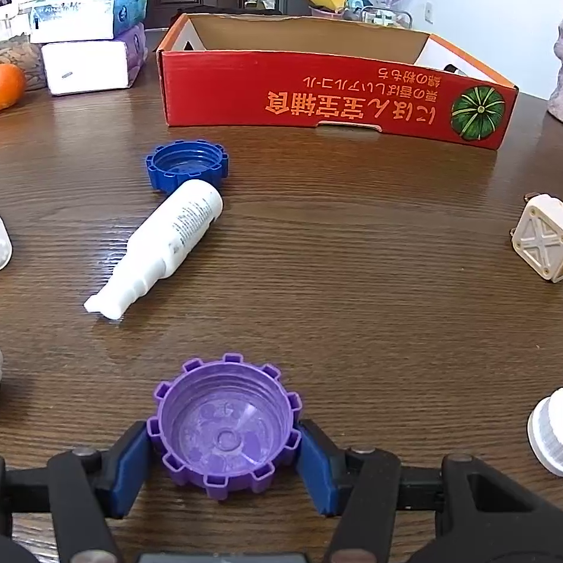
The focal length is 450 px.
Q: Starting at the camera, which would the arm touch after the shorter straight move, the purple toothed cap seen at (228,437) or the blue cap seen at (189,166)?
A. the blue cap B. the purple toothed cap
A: B
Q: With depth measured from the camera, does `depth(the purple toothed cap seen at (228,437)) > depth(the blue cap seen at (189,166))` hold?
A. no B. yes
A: A
